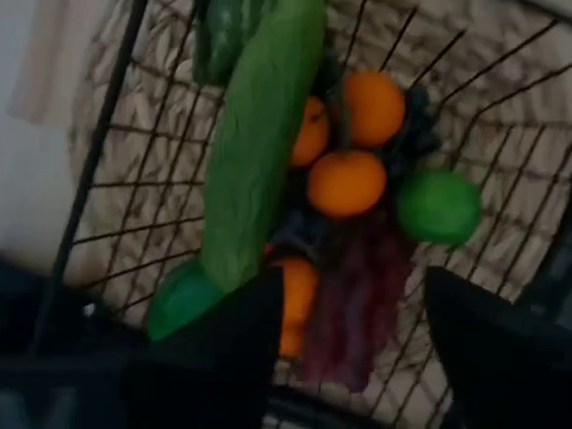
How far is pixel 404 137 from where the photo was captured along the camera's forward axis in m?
0.256

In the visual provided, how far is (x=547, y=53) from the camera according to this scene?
0.260 m

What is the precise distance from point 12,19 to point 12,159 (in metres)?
0.105

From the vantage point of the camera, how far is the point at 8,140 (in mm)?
326

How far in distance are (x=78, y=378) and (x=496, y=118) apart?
0.990 ft

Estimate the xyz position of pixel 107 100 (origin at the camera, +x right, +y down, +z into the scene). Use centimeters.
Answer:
(-7.5, -4.8, 17.2)

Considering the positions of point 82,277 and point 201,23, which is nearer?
point 201,23

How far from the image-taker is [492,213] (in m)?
0.277

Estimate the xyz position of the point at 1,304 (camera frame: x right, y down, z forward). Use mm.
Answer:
(-219, 70, 318)

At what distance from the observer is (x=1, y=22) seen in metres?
0.312

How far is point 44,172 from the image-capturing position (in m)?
0.327

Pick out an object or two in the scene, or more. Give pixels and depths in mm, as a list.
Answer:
- cucumber [257, 142]: 177 mm
- lime [437, 205]: 219 mm

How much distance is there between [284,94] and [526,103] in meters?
0.205

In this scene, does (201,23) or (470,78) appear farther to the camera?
(470,78)

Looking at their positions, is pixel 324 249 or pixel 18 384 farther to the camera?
pixel 324 249

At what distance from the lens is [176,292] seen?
25.7cm

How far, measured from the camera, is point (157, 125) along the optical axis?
299mm

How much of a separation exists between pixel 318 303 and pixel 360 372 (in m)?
0.058
